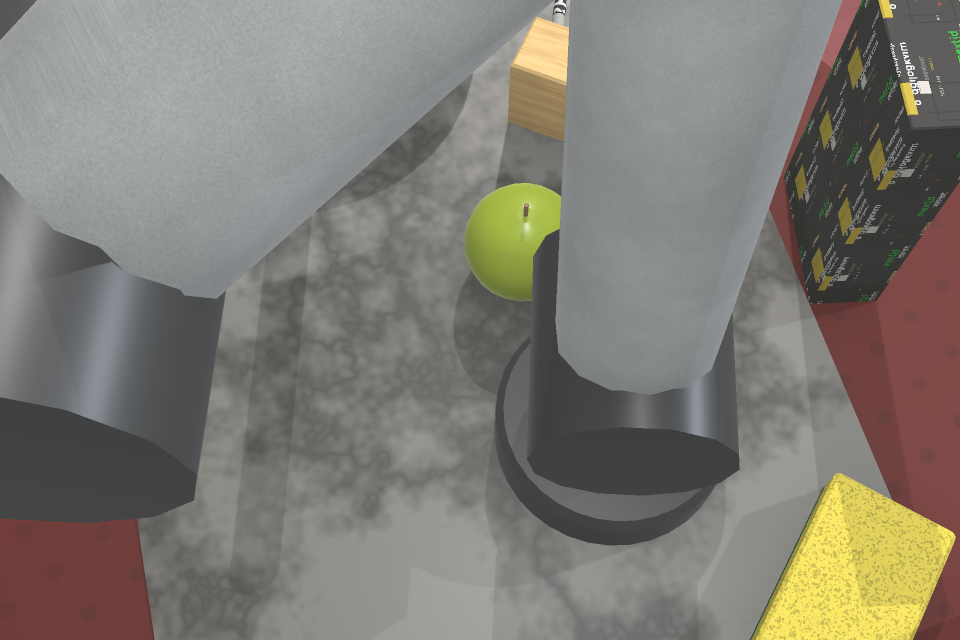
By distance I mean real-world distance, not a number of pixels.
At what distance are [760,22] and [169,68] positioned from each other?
138 millimetres

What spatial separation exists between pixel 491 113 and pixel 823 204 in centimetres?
20.6

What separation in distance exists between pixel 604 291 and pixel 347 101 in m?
0.207

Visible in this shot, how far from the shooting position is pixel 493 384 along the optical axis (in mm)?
652

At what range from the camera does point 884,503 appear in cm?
60.0

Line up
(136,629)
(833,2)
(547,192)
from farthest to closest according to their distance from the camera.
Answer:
(547,192) > (136,629) > (833,2)

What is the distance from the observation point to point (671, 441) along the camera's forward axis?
498mm

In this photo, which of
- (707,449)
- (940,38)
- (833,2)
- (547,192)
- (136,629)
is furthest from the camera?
(547,192)

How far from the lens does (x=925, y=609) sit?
1.901 feet

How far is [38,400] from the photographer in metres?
0.224

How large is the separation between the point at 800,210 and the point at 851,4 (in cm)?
140.8

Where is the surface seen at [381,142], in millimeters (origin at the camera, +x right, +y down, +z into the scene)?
(-21, -37, 250)

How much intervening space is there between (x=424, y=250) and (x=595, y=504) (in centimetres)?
18.6

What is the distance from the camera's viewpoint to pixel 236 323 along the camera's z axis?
2.187 feet

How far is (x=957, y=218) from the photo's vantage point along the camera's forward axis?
70.2cm

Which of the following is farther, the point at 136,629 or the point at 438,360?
the point at 438,360

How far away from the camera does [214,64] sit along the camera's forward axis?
0.728 ft

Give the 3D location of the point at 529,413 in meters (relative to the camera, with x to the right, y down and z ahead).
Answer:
(0.022, 0.041, 0.533)

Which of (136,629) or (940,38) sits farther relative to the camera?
(136,629)

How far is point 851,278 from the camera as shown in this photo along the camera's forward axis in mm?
650

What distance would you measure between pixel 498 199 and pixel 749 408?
17.6 cm

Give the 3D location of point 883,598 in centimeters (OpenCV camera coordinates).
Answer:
(19.5, 13.4, 58.0)
